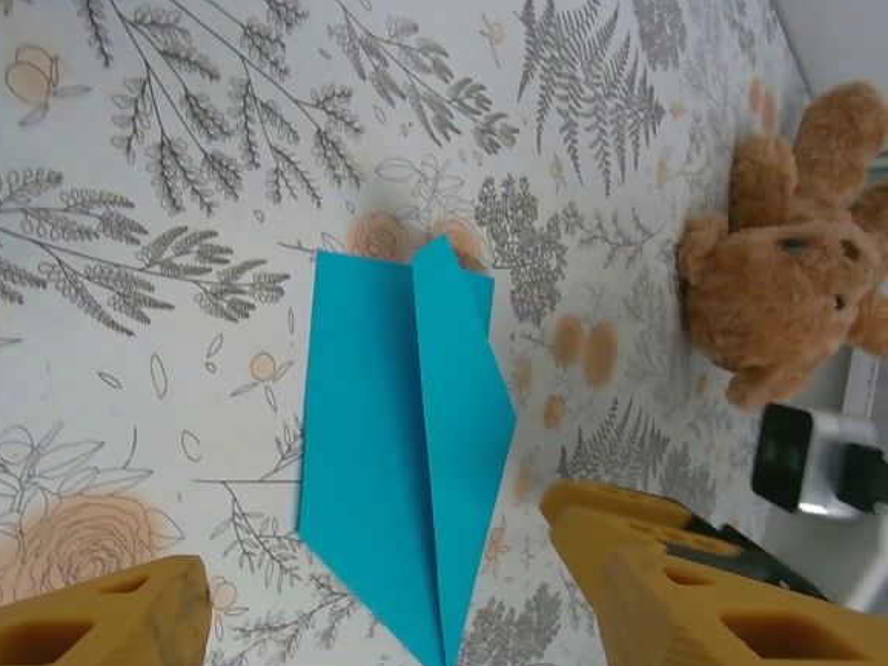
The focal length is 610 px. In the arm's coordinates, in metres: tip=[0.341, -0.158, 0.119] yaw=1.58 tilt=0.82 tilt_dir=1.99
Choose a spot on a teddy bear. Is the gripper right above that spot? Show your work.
Teddy bear: pixel (788, 279)
Spot straight below the gripper: (132, 442)
Error right in the picture ≈ 0.389 m
Error up in the picture ≈ 0.036 m
Picture right, in the arm's axes = (cos(yaw), sin(yaw)) = (cos(1.58), sin(1.58)) = (-0.009, 1.000)
Picture up, in the arm's axes = (-sin(yaw), cos(yaw)) = (-1.000, -0.009)
Move = error right · picture right + error up · picture up = 0.389 · (-0.009, 1.000) + 0.036 · (-1.000, -0.009) = (-0.040, 0.389) m
Goal = tip + move = (0.341, -0.158) + (-0.040, 0.389) = (0.301, 0.231) m
Length of the move = √((-0.040)² + 0.389²) = 0.391 m
Lined up (within 0.02 m)? 0.391 ≥ 0.02, so no
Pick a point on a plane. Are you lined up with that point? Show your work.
Plane: pixel (404, 448)
Spot straight below the gripper: (132, 442)
Error right in the picture ≈ 0.108 m
Error up in the picture ≈ -0.025 m
Picture right, in the arm's axes = (cos(yaw), sin(yaw)) = (cos(1.58), sin(1.58)) = (-0.009, 1.000)
Picture up, in the arm's axes = (-sin(yaw), cos(yaw)) = (-1.000, -0.009)
Move = error right · picture right + error up · picture up = 0.108 · (-0.009, 1.000) + (-0.025) · (-1.000, -0.009) = (0.024, 0.108) m
Goal = tip + move = (0.341, -0.158) + (0.024, 0.108) = (0.365, -0.050) m
Length of the move = √(0.024² + 0.108²) = 0.111 m
Lined up (within 0.02 m)? 0.111 ≥ 0.02, so no
